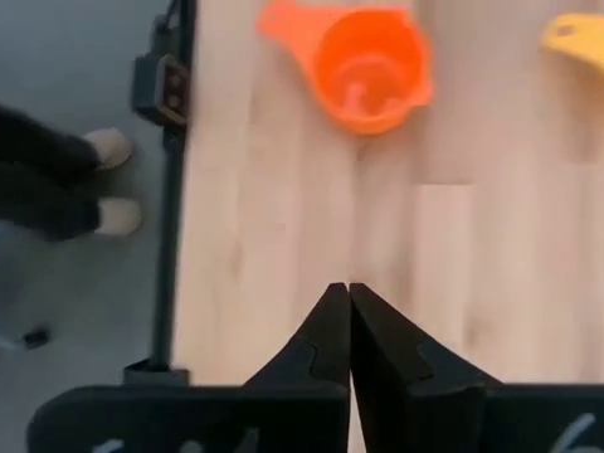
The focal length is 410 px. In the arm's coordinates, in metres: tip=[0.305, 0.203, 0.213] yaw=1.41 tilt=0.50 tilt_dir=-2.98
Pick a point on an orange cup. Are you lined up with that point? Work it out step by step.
Orange cup: pixel (356, 45)
Spot straight below the gripper: (371, 282)
Offset right in the image ≈ -0.009 m
Offset up in the image ≈ 0.185 m
Image right, in the arm's axes = (cos(yaw), sin(yaw)) = (cos(1.41), sin(1.41)) = (0.160, 0.987)
Image up, in the arm's axes = (-sin(yaw), cos(yaw)) = (-0.987, 0.160)
Move = offset right × image right + offset up × image up = -0.009 × (0.160, 0.987) + 0.185 × (-0.987, 0.160) = (-0.184, 0.021) m
New position = tip + move = (0.305, 0.203) + (-0.184, 0.021) = (0.121, 0.224) m
Length of the move = √((-0.184)² + 0.021²) = 0.185 m
Lined up (within 0.02 m)? 0.185 ≥ 0.02, so no
